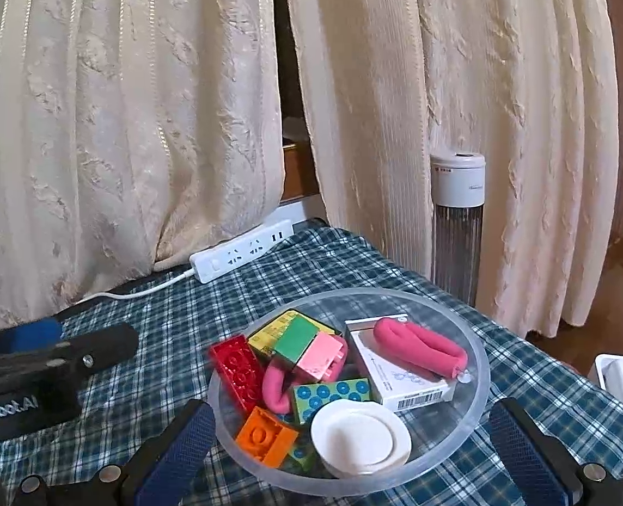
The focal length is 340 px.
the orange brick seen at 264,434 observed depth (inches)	7.9
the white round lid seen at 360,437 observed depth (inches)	7.5
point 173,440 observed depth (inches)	3.1
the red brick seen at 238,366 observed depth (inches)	10.1
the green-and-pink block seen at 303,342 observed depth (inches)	8.8
